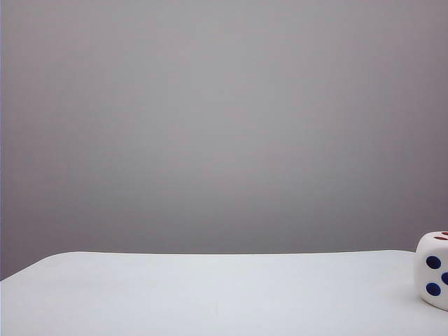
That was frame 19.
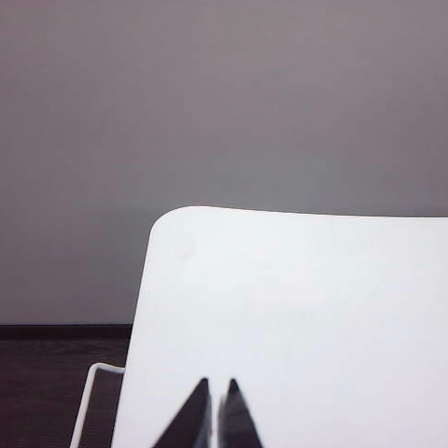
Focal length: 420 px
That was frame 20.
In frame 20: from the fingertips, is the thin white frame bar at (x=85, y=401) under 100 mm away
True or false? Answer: false
